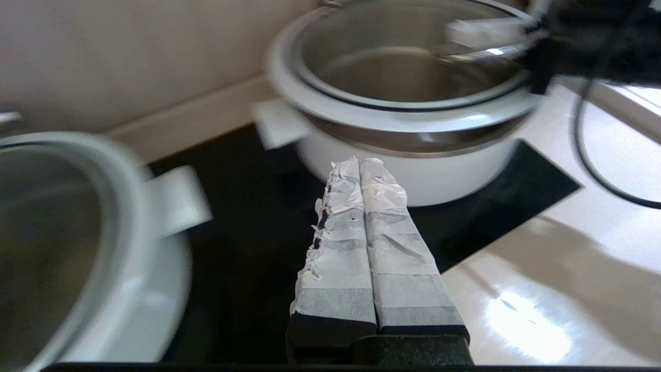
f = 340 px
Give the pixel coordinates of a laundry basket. I don't see a laundry basket.
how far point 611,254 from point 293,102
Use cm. It's about 39.4 centimeters.
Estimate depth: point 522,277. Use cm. It's roughly 37.8 centimeters from the lens.
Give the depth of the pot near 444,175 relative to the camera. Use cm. The camera is 36.5 centimeters from the pot near 444,175.
